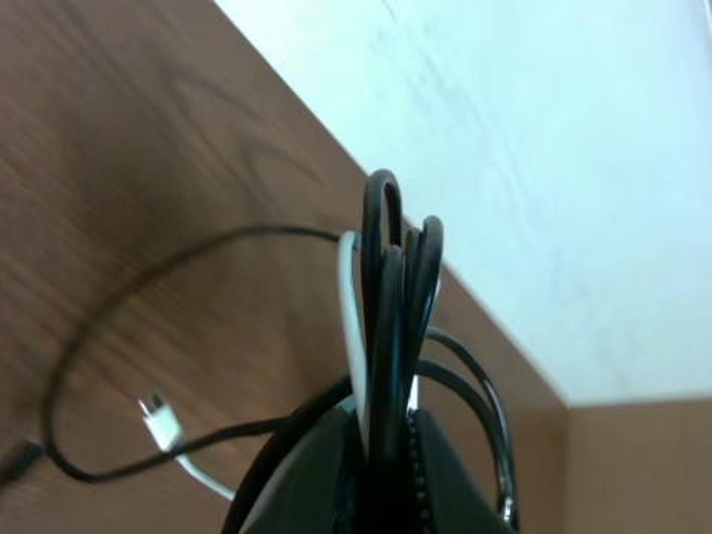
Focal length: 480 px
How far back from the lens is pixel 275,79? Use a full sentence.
Looking through the camera, pixel 275,79 is about 490 millimeters away.
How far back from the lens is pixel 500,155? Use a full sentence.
Looking through the camera, pixel 500,155 is about 505 millimeters away.
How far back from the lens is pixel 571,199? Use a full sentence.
Looking through the camera, pixel 571,199 is about 529 millimeters away.
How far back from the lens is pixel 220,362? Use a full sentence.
Looking through the camera, pixel 220,362 is about 378 millimeters away.
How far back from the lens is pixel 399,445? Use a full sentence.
Looking through the camera, pixel 399,445 is about 83 millimeters away.
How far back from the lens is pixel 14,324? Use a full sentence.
Looking through the camera, pixel 14,324 is about 285 millimeters away.
